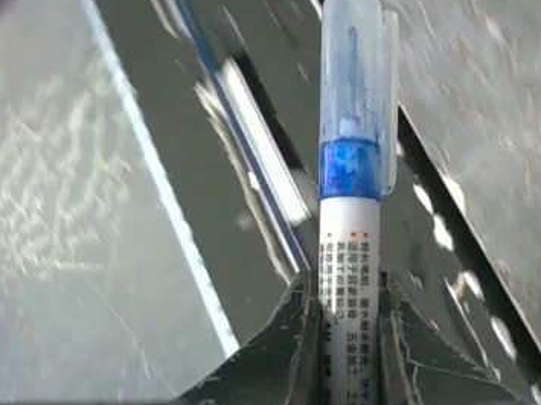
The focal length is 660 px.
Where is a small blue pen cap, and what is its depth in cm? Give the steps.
Position in the image: (357, 49)
Opposite edges: (320, 91), (395, 91)
Apparent size = 395 - 320 = 75 px
True size: about 1.4 cm
Depth = focal length * true size / apparent size = 660 * 1.4 / 75 = 12.3 cm
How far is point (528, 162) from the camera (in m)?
0.17
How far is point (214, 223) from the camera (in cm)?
26.8
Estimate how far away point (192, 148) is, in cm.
27.5
